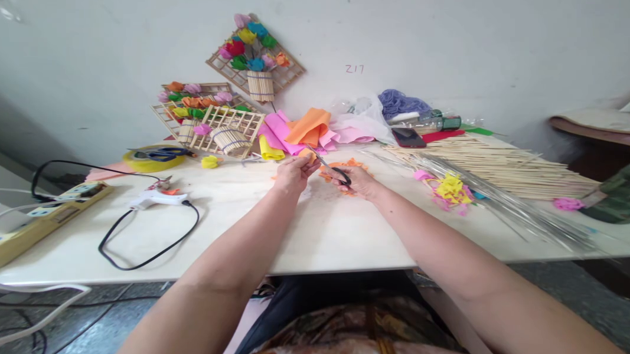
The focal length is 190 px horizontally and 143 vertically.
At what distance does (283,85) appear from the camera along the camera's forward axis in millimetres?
647

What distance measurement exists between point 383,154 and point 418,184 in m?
0.173

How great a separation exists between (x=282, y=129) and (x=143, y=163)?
400 millimetres

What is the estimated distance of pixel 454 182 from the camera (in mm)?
344

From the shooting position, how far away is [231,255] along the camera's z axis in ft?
0.766

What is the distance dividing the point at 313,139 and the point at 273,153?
0.140m

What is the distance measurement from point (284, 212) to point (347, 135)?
0.412m

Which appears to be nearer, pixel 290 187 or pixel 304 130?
pixel 290 187

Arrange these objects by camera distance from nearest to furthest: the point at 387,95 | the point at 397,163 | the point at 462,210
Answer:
the point at 462,210 → the point at 397,163 → the point at 387,95

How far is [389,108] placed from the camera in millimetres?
644

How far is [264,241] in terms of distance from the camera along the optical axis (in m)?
0.265

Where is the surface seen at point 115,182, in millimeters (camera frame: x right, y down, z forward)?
(-495, 16, 488)

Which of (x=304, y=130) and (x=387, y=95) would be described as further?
(x=387, y=95)

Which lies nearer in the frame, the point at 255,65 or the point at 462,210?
the point at 462,210

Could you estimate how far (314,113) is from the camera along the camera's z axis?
24.81 inches

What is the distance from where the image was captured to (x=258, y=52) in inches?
21.94

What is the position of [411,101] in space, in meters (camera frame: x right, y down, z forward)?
(0.343, -0.359, 0.627)

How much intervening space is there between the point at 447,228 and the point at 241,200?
364 millimetres

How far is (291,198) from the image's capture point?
1.094 feet

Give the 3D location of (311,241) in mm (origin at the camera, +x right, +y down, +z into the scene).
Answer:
(-5, 137, 303)

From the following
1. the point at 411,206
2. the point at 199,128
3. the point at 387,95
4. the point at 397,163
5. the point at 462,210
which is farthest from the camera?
the point at 387,95

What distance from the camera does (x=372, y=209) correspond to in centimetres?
35.3

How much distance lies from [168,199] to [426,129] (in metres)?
0.788
